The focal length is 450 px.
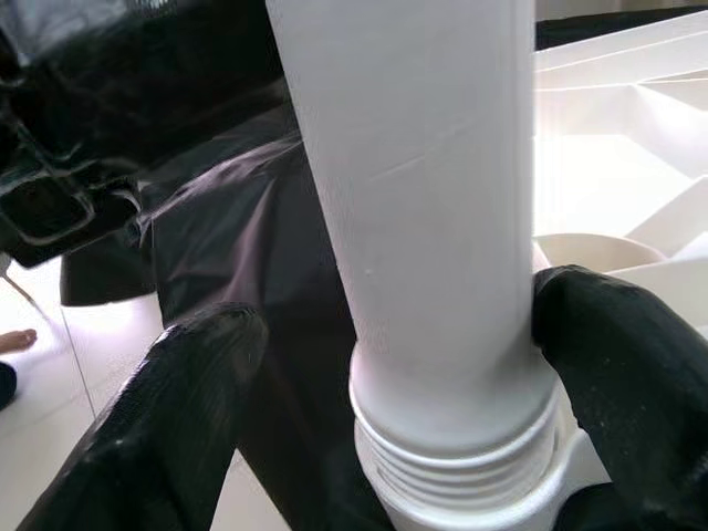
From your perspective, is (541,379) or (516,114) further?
(541,379)

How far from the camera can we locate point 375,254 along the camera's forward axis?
0.256 feet

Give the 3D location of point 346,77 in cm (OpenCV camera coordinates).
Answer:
(-0.1, -2.4, 6.1)

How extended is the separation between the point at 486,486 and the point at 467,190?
0.230 ft

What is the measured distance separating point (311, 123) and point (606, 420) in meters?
0.069

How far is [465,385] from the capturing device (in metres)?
0.090

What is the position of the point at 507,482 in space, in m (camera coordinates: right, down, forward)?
(0.034, 0.050, 0.100)

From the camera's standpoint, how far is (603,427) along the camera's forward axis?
3.00 inches

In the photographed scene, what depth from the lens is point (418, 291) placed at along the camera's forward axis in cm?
7.8

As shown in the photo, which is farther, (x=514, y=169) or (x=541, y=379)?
(x=541, y=379)

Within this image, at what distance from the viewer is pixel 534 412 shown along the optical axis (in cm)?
9.6

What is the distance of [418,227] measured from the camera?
71 millimetres

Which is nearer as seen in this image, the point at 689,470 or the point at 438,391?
the point at 689,470

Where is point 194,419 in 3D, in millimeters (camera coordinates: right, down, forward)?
(-24, 24, 67)

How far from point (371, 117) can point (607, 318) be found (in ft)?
0.165

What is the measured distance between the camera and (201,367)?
71mm

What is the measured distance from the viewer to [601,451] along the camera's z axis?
0.255 ft

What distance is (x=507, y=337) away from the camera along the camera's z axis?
86mm

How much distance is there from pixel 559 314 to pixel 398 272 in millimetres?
34
